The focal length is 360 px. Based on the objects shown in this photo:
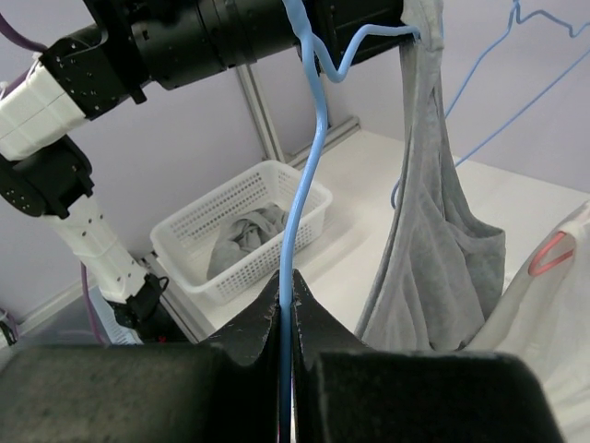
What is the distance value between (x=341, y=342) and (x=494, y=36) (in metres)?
0.797

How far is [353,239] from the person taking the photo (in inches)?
30.73

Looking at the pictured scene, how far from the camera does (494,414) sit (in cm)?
3.0

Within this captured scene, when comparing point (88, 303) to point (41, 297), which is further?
point (41, 297)

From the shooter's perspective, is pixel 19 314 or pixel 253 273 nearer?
pixel 253 273

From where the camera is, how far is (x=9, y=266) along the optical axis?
76.8cm

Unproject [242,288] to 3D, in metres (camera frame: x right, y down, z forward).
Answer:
(-0.104, 0.128, 0.725)

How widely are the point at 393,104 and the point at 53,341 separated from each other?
0.987 meters

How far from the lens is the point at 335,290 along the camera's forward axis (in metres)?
0.691

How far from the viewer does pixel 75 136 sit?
0.748 m

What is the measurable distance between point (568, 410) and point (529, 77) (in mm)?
567

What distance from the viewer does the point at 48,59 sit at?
0.275 m

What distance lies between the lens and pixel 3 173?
407mm

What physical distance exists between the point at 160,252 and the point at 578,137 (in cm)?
84.0

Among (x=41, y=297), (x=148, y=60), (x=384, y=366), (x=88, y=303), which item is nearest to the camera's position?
(x=384, y=366)

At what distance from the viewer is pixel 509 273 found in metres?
0.625

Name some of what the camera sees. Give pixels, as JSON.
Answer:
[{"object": "white mesh basket", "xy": [267, 263]}, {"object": "blue hanger", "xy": [304, 185]}]

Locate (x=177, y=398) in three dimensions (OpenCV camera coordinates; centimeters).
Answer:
(-1.0, 1.5, 3.1)
